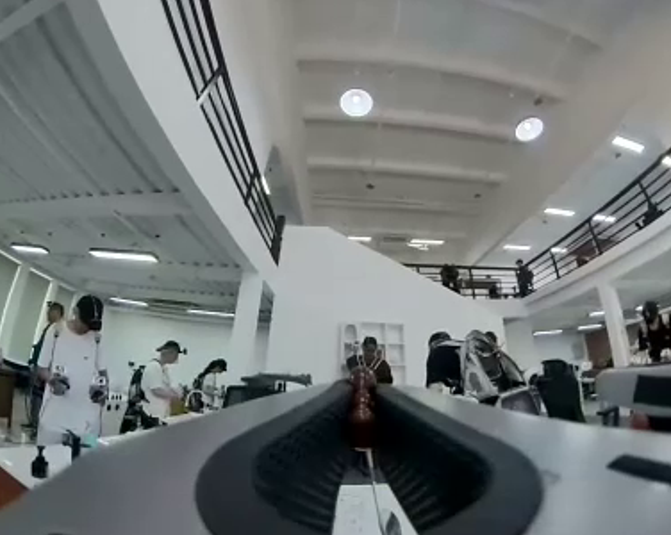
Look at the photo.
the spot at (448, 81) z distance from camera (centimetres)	474.3
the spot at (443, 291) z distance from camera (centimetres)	471.5
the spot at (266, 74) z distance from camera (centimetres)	364.4
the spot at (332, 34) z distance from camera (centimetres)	407.4
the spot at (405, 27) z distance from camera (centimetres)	379.4
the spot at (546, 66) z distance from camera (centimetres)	381.9
